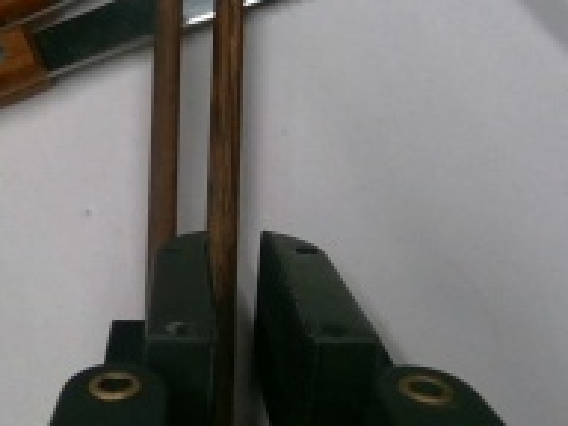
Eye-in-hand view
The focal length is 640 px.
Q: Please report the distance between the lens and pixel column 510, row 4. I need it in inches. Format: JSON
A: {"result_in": 6.1}
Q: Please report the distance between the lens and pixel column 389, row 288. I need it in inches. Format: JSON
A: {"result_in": 4.8}
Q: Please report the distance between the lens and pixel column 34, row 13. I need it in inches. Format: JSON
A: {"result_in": 5.5}
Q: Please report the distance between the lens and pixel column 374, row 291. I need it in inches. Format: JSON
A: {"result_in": 4.8}
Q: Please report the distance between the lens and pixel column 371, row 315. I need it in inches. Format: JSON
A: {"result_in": 4.7}
